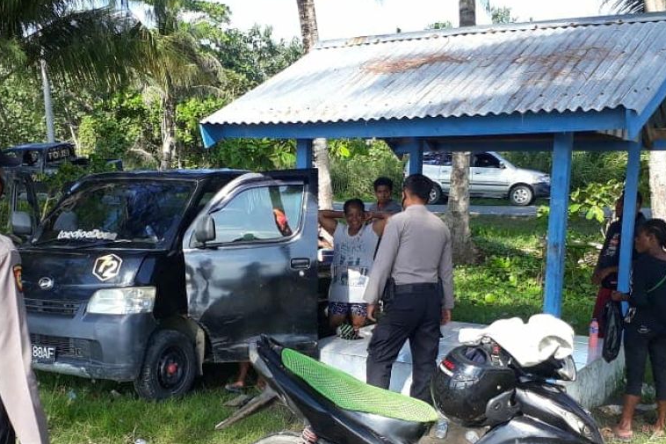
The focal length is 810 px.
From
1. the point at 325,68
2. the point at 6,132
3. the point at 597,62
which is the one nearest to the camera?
the point at 597,62

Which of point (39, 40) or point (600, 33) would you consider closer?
point (600, 33)

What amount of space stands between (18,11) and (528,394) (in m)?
11.9

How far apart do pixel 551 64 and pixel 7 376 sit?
544 cm

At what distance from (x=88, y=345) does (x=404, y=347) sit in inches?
103

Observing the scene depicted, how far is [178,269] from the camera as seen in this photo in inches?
242

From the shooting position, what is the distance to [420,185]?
18.0 feet

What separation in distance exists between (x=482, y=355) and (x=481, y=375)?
4.3 inches

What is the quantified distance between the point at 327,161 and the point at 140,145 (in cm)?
1575

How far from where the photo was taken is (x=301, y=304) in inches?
258

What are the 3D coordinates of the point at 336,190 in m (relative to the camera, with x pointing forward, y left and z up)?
(26.89, -0.12, 1.04)

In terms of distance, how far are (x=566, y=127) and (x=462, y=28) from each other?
119 inches

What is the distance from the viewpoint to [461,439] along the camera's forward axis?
5.17m

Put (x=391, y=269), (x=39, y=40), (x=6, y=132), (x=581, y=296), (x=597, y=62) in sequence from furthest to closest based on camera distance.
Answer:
(x=6, y=132), (x=39, y=40), (x=581, y=296), (x=597, y=62), (x=391, y=269)

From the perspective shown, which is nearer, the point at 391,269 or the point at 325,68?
the point at 391,269

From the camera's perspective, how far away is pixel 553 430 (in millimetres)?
3241

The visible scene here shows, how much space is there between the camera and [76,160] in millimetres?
14702

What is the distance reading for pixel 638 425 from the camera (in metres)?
6.06

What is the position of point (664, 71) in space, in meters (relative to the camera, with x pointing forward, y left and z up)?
(5.95, -2.37, 1.07)

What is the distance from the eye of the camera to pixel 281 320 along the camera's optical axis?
6.46 metres

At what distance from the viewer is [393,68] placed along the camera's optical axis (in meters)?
7.87

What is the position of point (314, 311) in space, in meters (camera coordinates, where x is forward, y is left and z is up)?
(6.59, 0.16, -0.73)

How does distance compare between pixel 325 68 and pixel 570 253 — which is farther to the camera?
pixel 570 253
